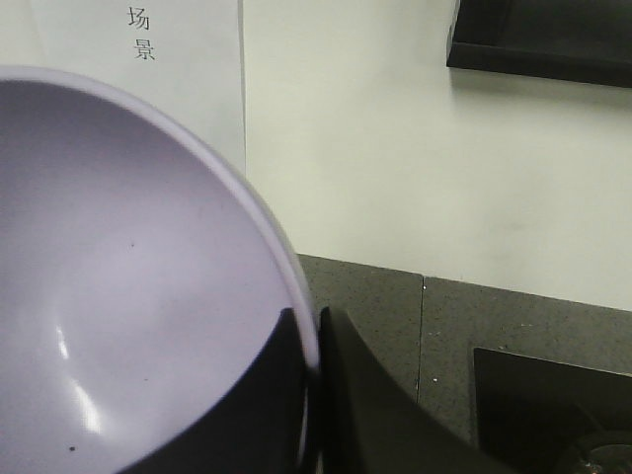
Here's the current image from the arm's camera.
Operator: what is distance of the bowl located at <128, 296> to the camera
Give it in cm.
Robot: Somewhere near 15.4 centimeters.
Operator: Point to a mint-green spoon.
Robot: I'd need a view that shows the mint-green spoon, and this one doesn't.
